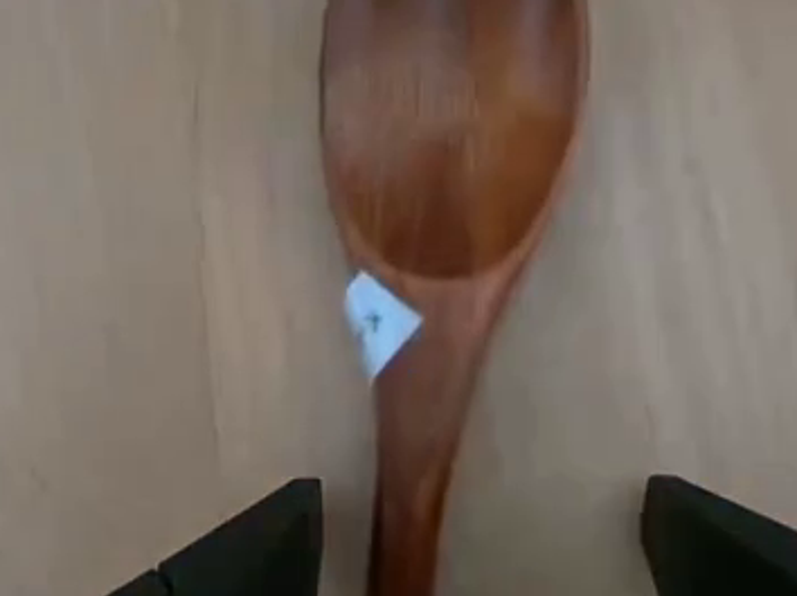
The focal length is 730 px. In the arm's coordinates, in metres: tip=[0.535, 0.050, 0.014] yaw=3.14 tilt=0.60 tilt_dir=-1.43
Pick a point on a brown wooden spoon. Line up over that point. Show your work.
Brown wooden spoon: at (455, 48)
Going straight down, the gripper lands at: (480, 509)
Error right in the image: about -0.002 m
Error up in the image: about 0.069 m
Image right, in the arm's axes = (cos(yaw), sin(yaw)) = (cos(3.14), sin(3.14)) = (-1.000, 0.002)
Image up, in the arm's axes = (-sin(yaw), cos(yaw)) = (-0.002, -1.000)
Move = error right * image right + error up * image up = -0.002 * (-1.000, 0.002) + 0.069 * (-0.002, -1.000) = (0.002, -0.069) m
Target = tip + move = (0.535, 0.050) + (0.002, -0.069) = (0.537, -0.019) m
Distance to move = sqrt(0.002^2 + (-0.069)^2) = 0.069 m
Already lined up (within 0.02 m)? 0.069 >= 0.02, so no
